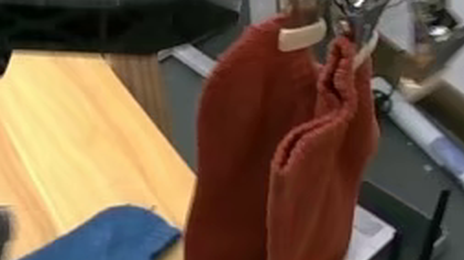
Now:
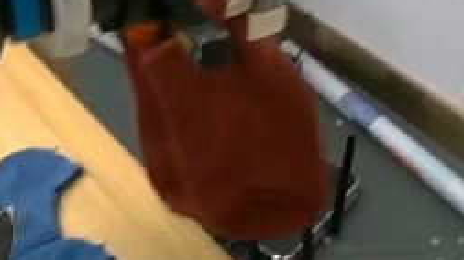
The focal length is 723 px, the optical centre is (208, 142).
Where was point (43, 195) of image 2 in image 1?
out of view
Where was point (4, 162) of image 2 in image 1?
[99, 217]
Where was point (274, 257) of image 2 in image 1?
out of view
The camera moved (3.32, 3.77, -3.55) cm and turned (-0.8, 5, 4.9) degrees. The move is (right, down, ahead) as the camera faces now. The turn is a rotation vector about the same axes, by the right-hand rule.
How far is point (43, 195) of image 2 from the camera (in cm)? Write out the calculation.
In image 1: out of view, so can't triangulate
Depth ≈ 47.9 cm
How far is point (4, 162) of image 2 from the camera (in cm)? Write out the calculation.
In image 1: (99, 217)
Lens distortion: small
Corrected for the turn = (99, 217) rotated by (0.8, -5, -4.9) degrees = (40, 220)
Shift in y = 220 − 162 = 58 px
Pixels from centre = 220 − 142 = 78 px
Depth = (focal length × move down − pixels from centre × move ahead) ÷ shift = (723 × 3.77 − 78 × (-3.55)) ÷ 58 = (2725.71 − (-276.9)) ÷ 58 = 3002.61 ÷ 58 = 51.8 cm
